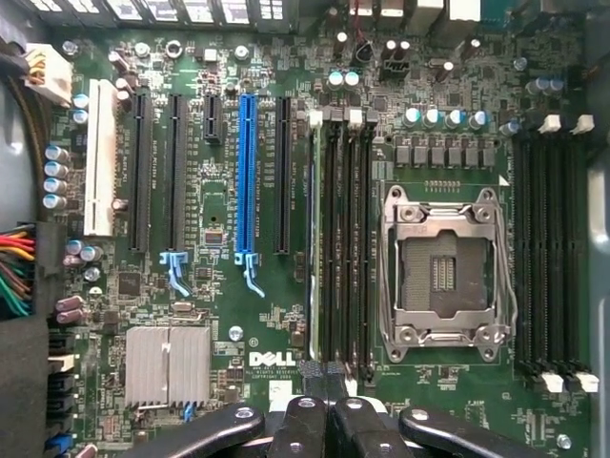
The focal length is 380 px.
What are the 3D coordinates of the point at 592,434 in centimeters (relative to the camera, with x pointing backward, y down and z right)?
(-22.3, 12.1, 17.3)

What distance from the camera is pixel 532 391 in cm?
22.3

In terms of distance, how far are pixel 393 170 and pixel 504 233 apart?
3.08 inches

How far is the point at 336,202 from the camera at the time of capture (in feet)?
0.721

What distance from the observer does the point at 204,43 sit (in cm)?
22.4

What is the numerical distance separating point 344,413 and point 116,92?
8.34 inches

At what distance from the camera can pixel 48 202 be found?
206 millimetres

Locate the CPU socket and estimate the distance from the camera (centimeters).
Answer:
[443,272], 22.2 centimeters

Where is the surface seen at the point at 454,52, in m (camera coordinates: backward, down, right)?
(-0.229, -0.111, 0.093)

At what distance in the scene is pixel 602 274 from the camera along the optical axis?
21.9cm

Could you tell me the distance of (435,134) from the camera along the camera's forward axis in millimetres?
226

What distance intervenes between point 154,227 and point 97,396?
0.102m

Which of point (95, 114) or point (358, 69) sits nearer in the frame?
point (95, 114)

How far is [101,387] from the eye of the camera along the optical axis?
212 millimetres

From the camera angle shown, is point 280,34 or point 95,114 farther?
point 280,34

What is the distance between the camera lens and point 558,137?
8.78 inches

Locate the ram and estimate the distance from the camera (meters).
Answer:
[316, 239], 0.204 meters

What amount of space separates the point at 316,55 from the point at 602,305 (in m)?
0.226
